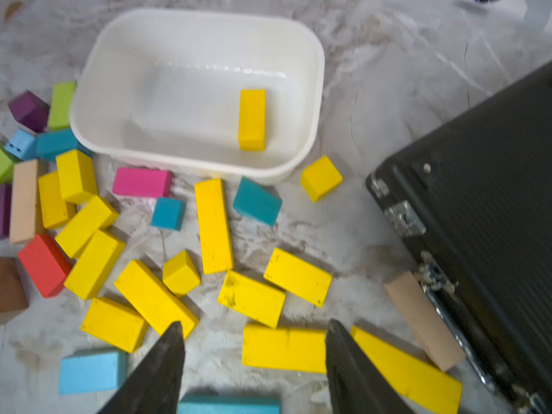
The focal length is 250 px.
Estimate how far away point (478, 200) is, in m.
0.198
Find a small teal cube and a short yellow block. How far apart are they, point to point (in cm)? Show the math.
Small teal cube: at (168, 216), depth ~ 26.7 cm
Short yellow block: at (114, 324), depth ~ 24.3 cm
Difference in the image plane ~ 10.6 cm
Depth difference = 26.7 - 24.3 = 2.4 cm
Straight-line distance = sqrt(difference in the image plane**2 + depth difference**2) = sqrt(10.6**2 + 2.4**2) = 10.9 cm
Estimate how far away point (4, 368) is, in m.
0.252
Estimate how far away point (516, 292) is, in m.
0.179
